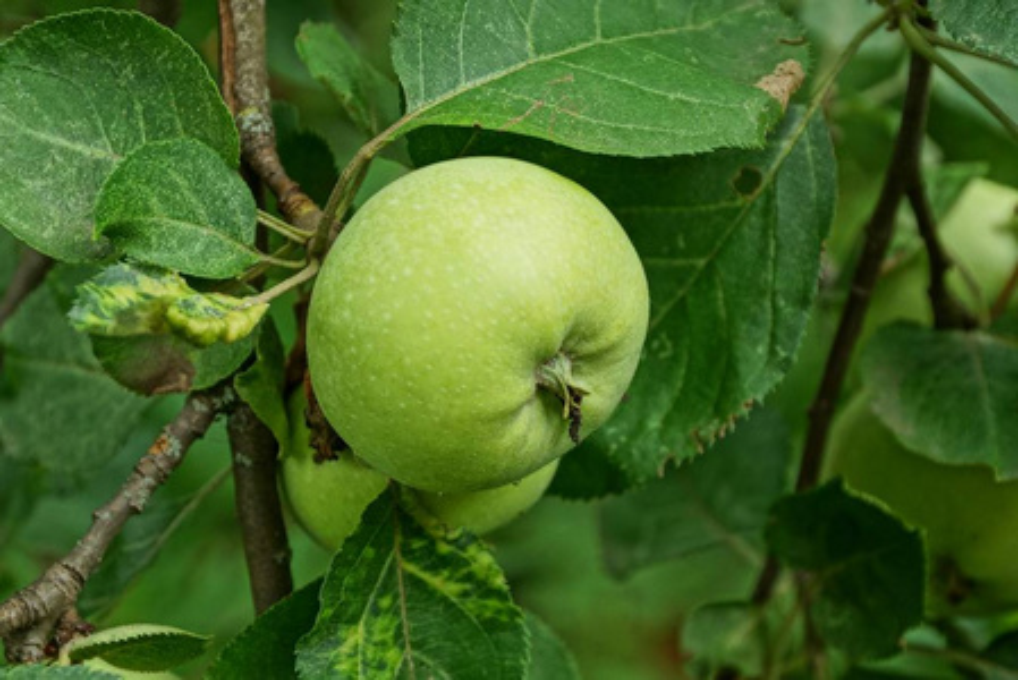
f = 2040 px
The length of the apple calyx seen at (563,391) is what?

1.8cm

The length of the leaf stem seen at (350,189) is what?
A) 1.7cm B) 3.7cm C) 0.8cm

B

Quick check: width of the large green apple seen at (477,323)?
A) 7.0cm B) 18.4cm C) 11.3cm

A

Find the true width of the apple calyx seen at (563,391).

0.7cm

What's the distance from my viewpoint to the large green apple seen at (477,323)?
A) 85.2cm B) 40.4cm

B

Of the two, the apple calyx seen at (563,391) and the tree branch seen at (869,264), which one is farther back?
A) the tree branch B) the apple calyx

A

